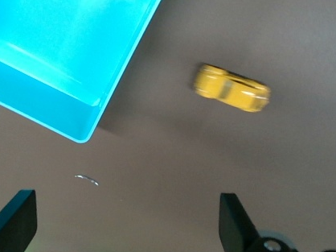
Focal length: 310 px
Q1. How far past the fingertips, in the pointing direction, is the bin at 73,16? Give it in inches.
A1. 12.1 in ahead.

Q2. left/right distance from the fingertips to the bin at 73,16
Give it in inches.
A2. From here, 3.9 in to the left.

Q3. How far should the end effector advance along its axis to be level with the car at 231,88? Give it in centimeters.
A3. Roughly 28.9 cm ahead of the tips.

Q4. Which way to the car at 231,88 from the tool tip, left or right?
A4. Right, as far as I can tell.

